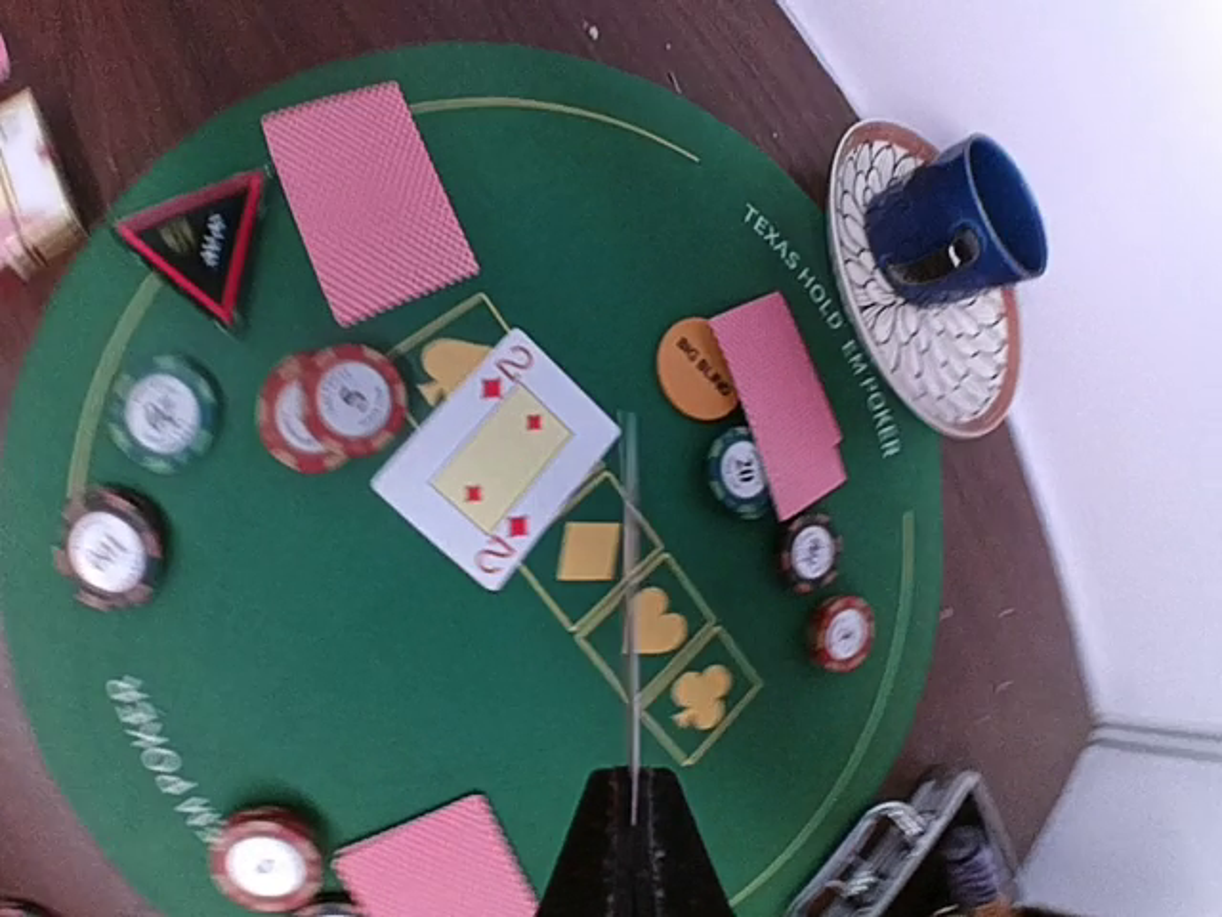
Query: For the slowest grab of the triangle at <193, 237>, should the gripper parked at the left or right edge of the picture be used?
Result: right
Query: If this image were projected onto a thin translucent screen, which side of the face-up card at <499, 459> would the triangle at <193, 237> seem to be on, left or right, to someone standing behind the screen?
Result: right
